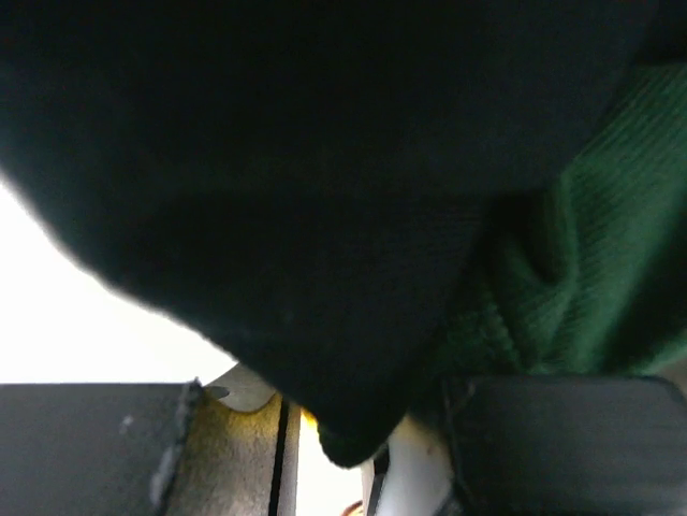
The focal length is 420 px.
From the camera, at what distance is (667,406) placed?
33 millimetres

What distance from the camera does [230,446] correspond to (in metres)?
0.043

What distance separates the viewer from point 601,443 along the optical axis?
0.031 m

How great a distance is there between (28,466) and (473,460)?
3.2cm

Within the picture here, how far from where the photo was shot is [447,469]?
3.6cm

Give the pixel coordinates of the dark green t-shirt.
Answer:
(579, 301)

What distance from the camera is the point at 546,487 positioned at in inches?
1.16

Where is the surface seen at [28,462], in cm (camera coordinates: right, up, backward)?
(-2.3, -1.4, -3.0)

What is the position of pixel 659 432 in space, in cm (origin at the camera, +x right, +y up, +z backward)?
(2.4, -1.3, -3.2)

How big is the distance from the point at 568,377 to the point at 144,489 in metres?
0.034

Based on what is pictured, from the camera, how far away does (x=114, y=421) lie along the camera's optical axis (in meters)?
0.031

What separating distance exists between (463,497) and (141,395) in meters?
0.026

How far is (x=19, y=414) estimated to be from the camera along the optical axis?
3.2 centimetres

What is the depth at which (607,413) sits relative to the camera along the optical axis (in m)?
0.033
